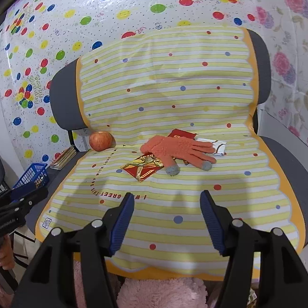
how far away is point (x=109, y=202) from the camera in this shot
(1) 18.1 inches
(2) 3.6 inches
(3) 6.1 inches
(4) 10.5 inches
-> 4
Out of the red-gold snack wrapper at (x=143, y=169) and the red packet at (x=181, y=133), which one is the farther away?
(1) the red packet
(2) the red-gold snack wrapper
-> 1
What's the spatial distance between the crumpled white wrapper at (x=217, y=145) and the orange glove at (x=179, y=148)?
(1) 3.9 inches
(2) 8.6 inches
-> 1
Checking: how far is the crumpled white wrapper at (x=217, y=145) from my camera right now?
(1) 13.6 inches
(2) 8.2 inches
-> 1
